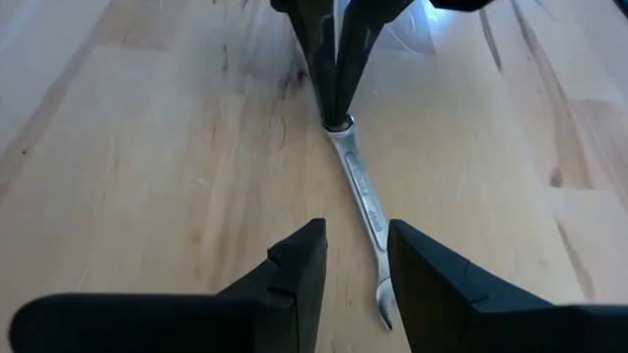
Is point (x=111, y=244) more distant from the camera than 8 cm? Yep.
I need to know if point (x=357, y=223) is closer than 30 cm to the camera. Yep.
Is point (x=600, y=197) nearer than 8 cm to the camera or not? Nope.
